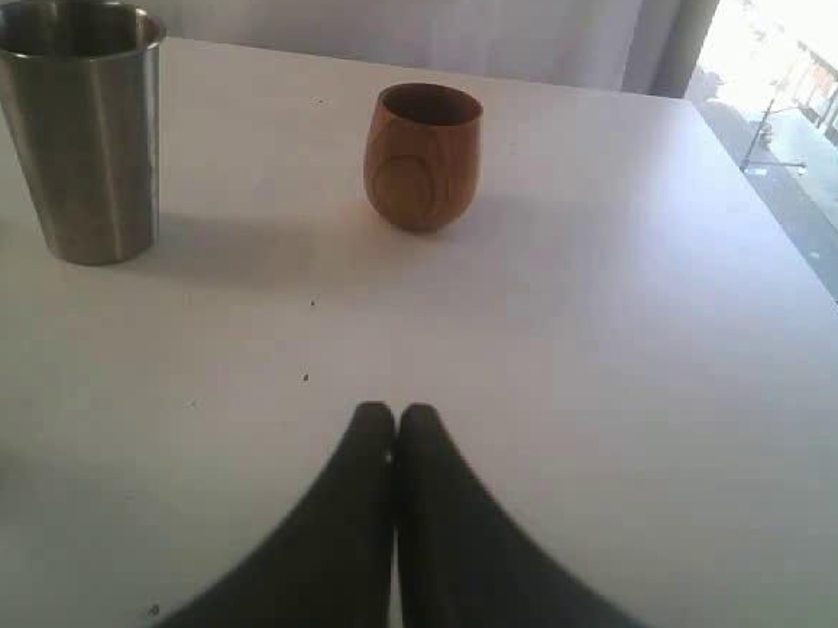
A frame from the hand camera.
Q: Please compute the straight-line distance between the wooden cup located at x=423, y=157 and the steel tumbler located at x=73, y=129. No need to be exact.
A: It comes to 0.19 meters.
Q: Before I do anything, I need to know how wide the wooden cup is. No need to be exact.
A: Something like 0.07 meters.
Q: what is distance of the wooden cup to the camera
No need to be exact.
A: Depth: 0.42 meters.
Q: What's the z-distance of the steel tumbler from the camera? No need to be exact.
A: About 0.34 meters.
